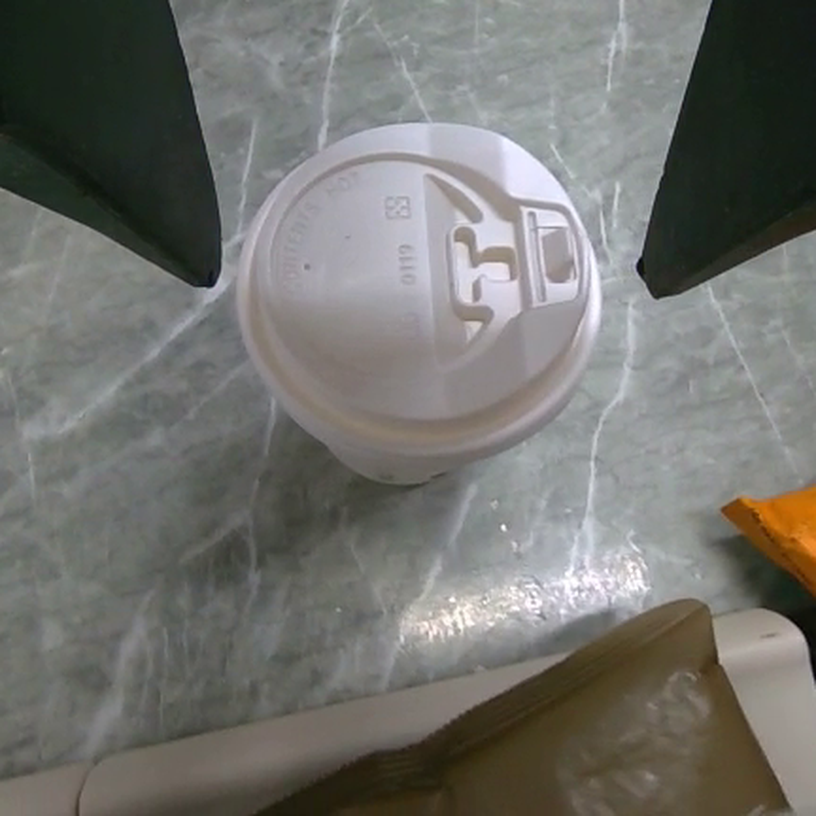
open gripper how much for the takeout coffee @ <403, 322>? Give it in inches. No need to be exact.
3
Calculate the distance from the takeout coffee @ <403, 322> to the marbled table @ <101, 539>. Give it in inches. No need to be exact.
6
